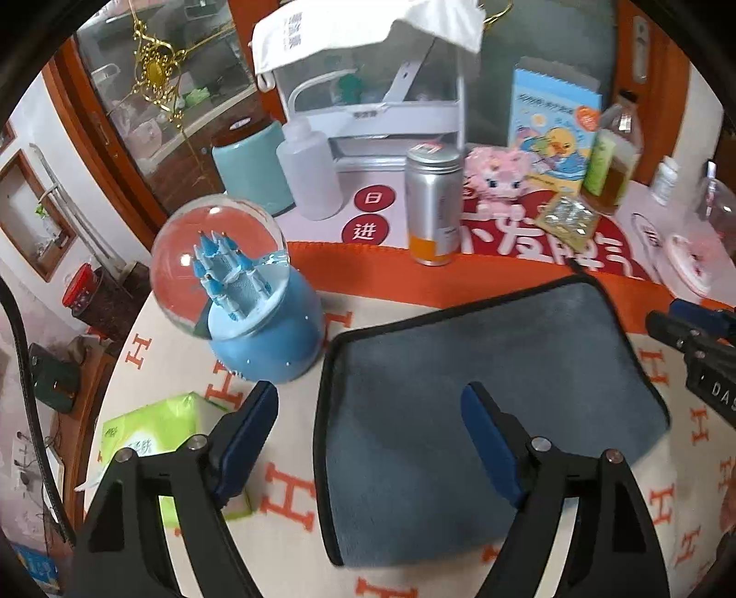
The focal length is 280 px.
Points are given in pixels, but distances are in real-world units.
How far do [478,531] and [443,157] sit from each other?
27.4 cm

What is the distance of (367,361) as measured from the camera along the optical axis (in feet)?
0.727

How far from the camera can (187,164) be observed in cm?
100.3

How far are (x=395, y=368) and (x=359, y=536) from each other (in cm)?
12.8

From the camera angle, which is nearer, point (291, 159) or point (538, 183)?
point (291, 159)

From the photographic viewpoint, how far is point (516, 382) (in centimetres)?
19.3

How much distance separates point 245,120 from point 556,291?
415 mm

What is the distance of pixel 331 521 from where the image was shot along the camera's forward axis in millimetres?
144

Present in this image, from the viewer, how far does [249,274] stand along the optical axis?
174 mm

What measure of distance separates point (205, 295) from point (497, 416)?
0.575 ft

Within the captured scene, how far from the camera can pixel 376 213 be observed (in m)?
0.339

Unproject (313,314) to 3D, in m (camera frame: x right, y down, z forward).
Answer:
(-0.041, 0.002, 0.216)

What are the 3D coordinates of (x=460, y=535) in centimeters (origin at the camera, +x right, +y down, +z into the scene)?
(6.0, 14.4, 13.3)

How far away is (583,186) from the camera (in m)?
0.294

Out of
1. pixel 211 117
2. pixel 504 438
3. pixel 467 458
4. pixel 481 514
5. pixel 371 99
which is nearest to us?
pixel 504 438

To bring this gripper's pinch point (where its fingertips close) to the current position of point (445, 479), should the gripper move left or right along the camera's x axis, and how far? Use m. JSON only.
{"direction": "right", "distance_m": 0.054}

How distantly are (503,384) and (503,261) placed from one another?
13.7 cm

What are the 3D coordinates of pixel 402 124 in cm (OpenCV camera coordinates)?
(4.6, -23.9, 30.3)

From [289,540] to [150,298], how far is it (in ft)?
1.208

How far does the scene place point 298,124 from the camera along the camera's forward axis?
257 millimetres

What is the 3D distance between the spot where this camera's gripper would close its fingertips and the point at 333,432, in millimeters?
84

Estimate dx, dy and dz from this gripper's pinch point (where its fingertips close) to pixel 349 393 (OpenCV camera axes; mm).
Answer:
(-13, 28, 78)

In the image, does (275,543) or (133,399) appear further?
(133,399)

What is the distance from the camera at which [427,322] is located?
233mm

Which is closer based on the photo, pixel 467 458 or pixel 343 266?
pixel 467 458

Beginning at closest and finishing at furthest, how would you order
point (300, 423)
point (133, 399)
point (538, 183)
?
point (300, 423) < point (133, 399) < point (538, 183)

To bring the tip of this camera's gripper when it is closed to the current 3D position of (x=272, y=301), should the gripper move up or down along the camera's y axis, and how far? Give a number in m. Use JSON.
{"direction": "up", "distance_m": 0.042}
